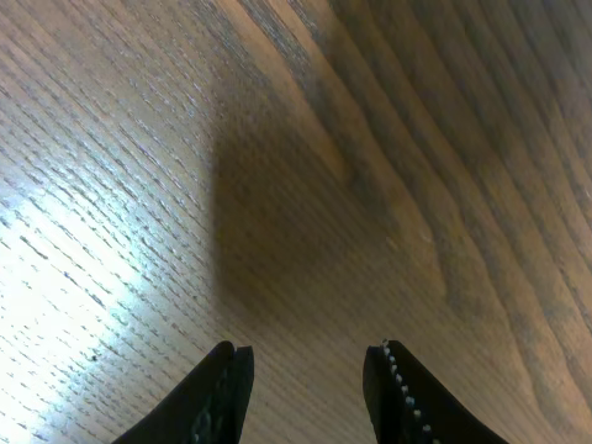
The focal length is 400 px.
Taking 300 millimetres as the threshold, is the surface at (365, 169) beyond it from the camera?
no

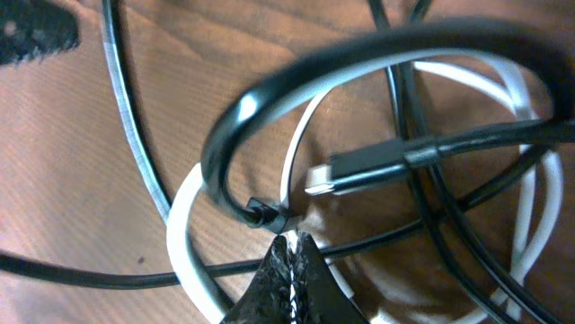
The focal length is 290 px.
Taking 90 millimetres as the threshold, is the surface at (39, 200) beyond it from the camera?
yes

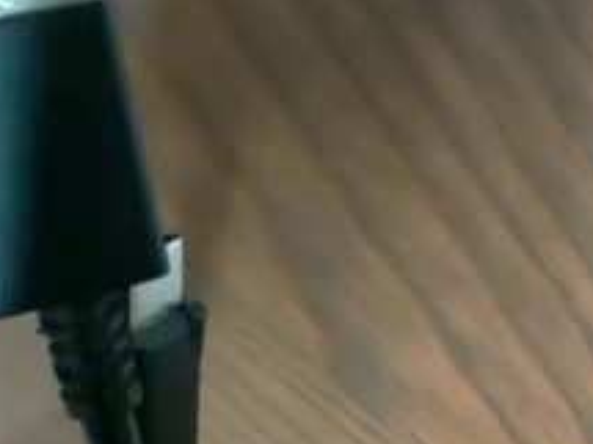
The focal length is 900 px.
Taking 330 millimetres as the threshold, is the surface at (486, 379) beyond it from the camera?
no

